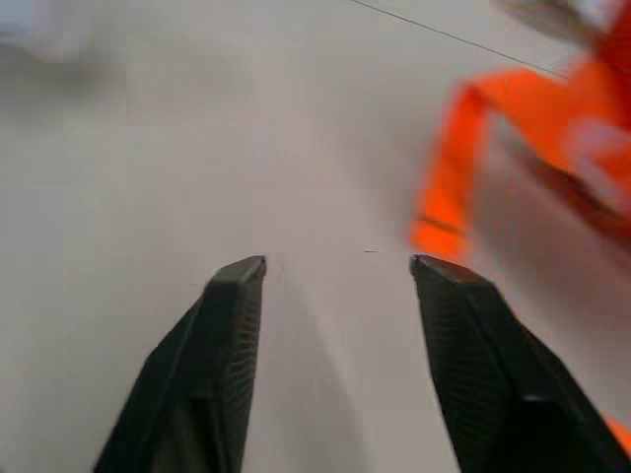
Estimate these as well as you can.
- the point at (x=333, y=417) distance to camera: 118 millimeters
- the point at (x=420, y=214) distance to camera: 185 millimeters
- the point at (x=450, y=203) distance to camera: 193 millimeters
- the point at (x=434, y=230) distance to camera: 180 millimeters
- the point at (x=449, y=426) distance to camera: 76 millimeters
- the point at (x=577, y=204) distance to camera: 212 millimeters
